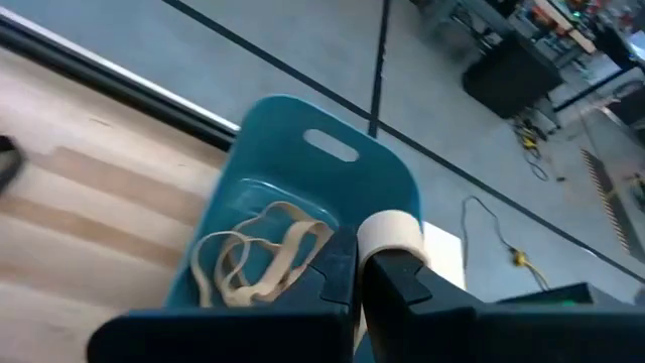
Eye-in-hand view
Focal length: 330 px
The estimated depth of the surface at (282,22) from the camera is 2105 mm.
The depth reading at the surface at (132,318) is 34 mm.
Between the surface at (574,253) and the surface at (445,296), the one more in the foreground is the surface at (445,296).
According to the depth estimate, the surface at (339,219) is 398 mm from the camera.
